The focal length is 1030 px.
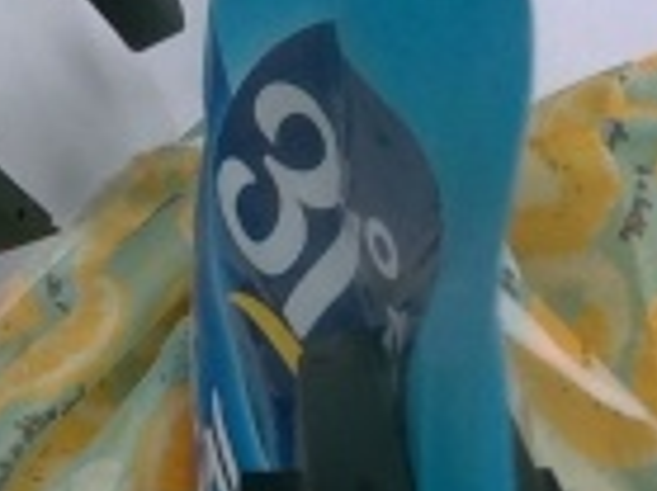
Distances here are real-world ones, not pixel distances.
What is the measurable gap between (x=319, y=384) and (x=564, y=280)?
0.194 metres

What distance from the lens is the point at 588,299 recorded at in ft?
0.913

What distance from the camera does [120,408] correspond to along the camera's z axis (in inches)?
8.66

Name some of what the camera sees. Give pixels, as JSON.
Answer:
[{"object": "pouch", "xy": [356, 92]}]

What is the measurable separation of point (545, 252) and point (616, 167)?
0.029m

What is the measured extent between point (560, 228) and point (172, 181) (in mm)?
104

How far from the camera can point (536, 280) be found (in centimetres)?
28.2

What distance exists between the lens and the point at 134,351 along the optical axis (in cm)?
23.1

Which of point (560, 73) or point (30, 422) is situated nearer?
point (30, 422)

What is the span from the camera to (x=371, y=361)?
0.340 ft

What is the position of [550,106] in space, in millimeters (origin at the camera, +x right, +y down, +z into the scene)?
(61, -38, 290)

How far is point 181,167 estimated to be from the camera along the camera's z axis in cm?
27.3

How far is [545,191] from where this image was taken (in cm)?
27.9

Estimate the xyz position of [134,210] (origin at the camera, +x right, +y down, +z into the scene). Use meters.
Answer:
(-0.050, -0.009, 0.267)

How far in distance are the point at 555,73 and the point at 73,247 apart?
19.0 centimetres

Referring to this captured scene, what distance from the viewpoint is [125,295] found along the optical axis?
24.3 centimetres
